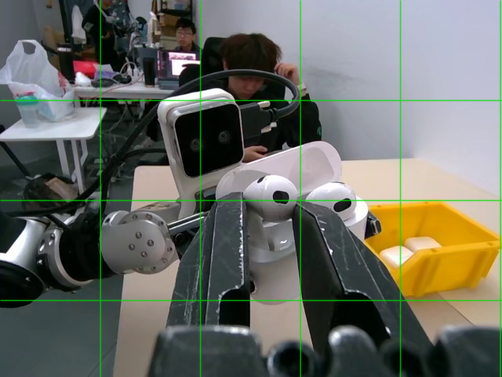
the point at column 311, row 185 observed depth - 12.1 cm
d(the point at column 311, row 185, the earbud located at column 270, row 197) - 3.1 cm
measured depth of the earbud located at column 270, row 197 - 9.5 cm
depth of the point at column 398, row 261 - 41.1 cm
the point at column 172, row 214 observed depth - 25.6 cm
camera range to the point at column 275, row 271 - 11.8 cm
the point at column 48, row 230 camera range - 27.9 cm
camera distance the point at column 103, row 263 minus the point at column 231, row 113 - 8.0 cm
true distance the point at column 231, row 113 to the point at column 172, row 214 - 11.0 cm
